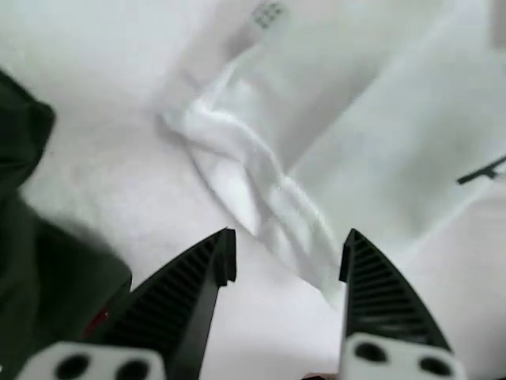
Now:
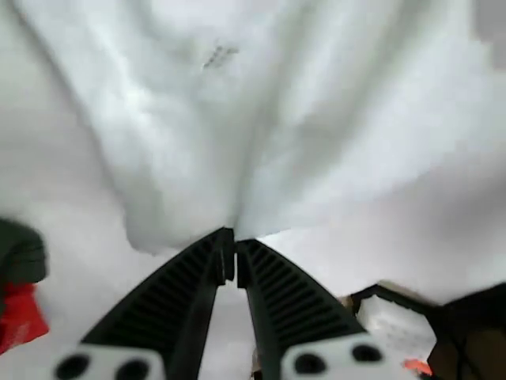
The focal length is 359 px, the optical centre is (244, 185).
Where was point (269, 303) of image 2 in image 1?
on the gripper
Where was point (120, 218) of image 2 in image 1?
hidden
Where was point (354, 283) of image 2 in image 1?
hidden
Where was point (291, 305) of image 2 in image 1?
on the gripper
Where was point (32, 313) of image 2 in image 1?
hidden
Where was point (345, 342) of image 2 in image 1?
on the gripper
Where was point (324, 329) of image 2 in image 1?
on the gripper
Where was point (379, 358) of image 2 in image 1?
on the gripper
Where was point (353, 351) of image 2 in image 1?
on the gripper
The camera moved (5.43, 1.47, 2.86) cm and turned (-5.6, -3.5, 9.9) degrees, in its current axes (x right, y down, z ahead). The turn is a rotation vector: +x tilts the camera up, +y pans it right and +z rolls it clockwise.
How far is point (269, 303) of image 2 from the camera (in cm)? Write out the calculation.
Same point in image 1: it moves with the camera, so can't triangulate
Estimated depth ≈ 9.6 cm
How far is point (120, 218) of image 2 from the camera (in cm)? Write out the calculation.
Same point in image 1: hidden, so can't triangulate
Estimated depth ≈ 17.3 cm
